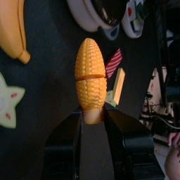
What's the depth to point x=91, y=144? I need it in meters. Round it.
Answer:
approximately 0.25 m
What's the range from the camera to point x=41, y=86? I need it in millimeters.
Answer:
approximately 172 mm
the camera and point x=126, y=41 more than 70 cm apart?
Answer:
nope
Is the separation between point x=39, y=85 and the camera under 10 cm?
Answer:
nope
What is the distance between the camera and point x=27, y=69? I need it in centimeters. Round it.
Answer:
approximately 16 cm
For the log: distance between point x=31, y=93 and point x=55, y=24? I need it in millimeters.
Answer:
approximately 91 mm
